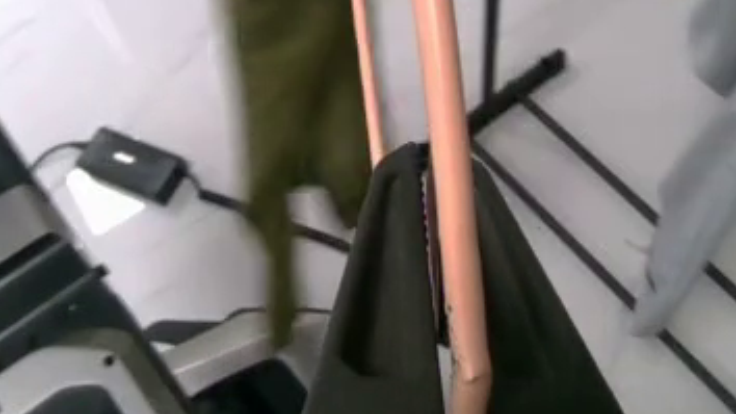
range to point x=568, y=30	56 in
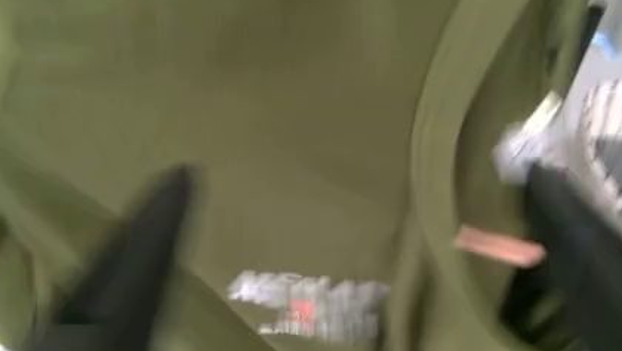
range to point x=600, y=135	41 in
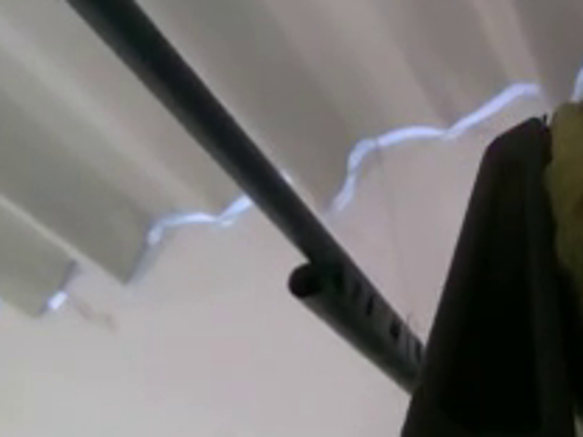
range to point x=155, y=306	65 in
